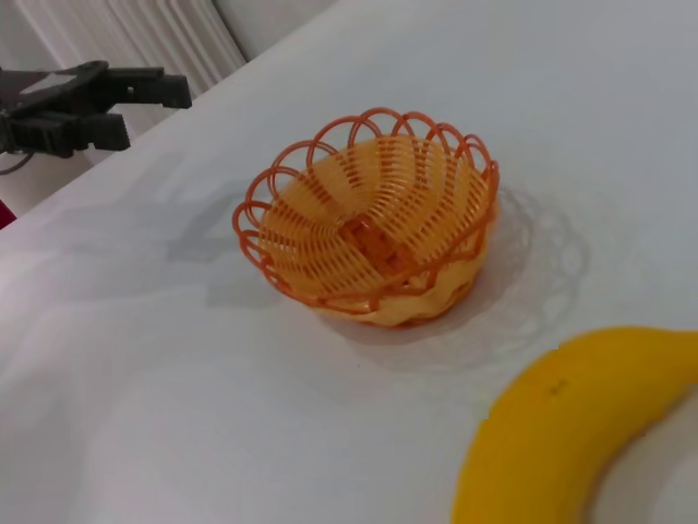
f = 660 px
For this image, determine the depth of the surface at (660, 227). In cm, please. Around 28.8 cm.
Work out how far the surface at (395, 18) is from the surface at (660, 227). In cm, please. It comes to 45.4 cm.
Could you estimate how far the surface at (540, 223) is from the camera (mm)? Somewhere near 324 mm.
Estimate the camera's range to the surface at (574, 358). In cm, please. It's about 23.0 cm away.
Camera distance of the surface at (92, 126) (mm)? Roughly 360 mm.
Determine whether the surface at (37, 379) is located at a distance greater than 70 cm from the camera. No.
